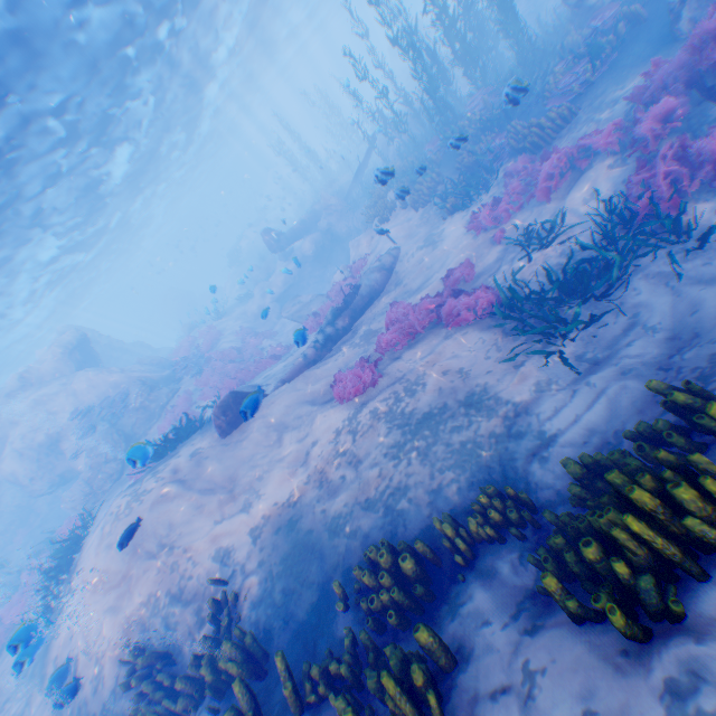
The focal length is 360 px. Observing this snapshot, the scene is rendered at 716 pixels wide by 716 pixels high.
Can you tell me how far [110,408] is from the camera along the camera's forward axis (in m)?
20.6

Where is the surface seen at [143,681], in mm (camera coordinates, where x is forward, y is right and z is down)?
(6555, -3923, 5930)

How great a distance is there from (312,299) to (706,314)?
1540 centimetres

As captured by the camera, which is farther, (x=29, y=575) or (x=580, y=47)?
(x=29, y=575)

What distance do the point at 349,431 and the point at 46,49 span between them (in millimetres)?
15292

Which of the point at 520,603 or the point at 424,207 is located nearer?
the point at 520,603

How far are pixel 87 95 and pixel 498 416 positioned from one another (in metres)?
20.3

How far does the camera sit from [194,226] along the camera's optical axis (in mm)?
63625

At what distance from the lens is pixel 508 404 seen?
6.77 m

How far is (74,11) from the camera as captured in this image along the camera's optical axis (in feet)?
36.6

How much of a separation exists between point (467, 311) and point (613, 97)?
7.16 metres

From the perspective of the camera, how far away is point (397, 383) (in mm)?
8969

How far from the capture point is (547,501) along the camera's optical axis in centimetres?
504

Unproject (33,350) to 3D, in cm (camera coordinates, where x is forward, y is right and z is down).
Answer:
(4525, -4108, -92)

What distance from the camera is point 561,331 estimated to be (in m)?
7.19

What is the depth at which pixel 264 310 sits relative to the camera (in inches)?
440

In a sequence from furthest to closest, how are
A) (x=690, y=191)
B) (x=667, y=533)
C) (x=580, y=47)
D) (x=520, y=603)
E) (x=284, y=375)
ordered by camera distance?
(x=580, y=47) → (x=284, y=375) → (x=690, y=191) → (x=520, y=603) → (x=667, y=533)

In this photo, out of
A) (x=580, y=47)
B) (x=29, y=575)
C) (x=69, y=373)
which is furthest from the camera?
(x=69, y=373)

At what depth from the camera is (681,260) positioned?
641 centimetres

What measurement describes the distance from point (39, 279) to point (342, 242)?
23132 mm

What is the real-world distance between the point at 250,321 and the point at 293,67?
48883 mm

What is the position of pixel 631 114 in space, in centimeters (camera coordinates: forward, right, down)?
(877, 670, -596)

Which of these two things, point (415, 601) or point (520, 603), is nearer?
point (520, 603)
